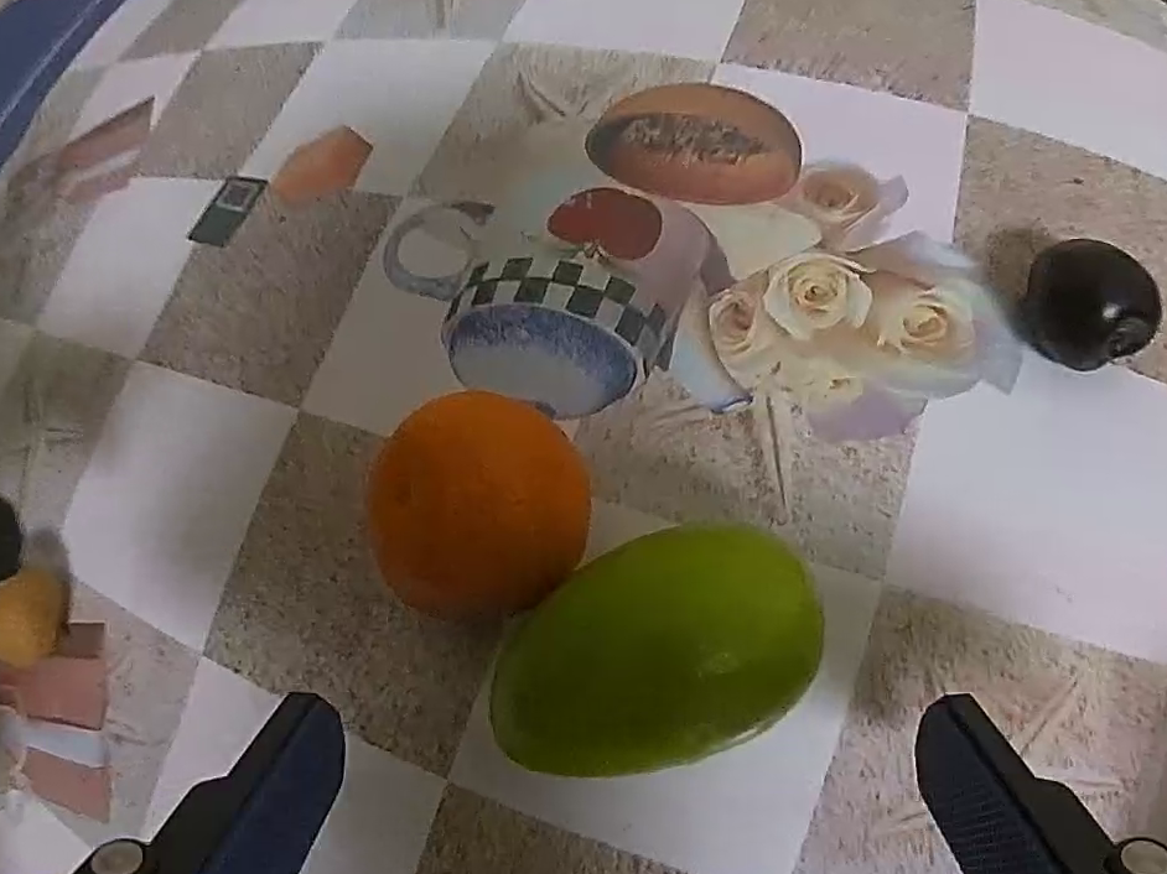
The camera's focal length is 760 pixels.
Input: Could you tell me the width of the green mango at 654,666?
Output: 0.035 m.
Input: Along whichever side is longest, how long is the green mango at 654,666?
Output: 0.055 m.
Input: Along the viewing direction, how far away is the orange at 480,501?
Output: 0.117 m.
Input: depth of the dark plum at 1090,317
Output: 0.125 m.
